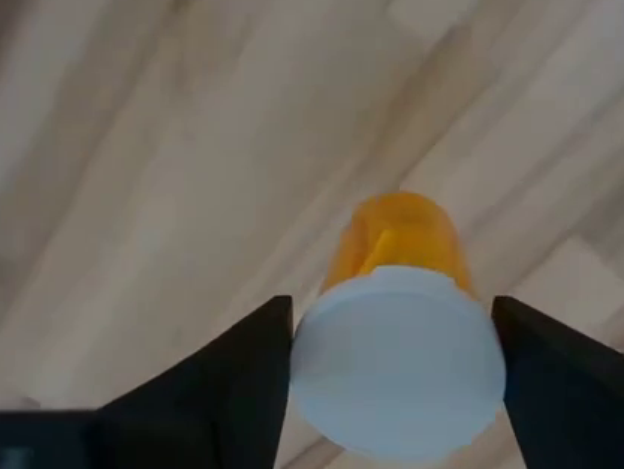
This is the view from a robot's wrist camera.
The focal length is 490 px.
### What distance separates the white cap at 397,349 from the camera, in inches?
About 3.7 in

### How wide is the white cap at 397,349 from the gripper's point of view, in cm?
About 4.1 cm

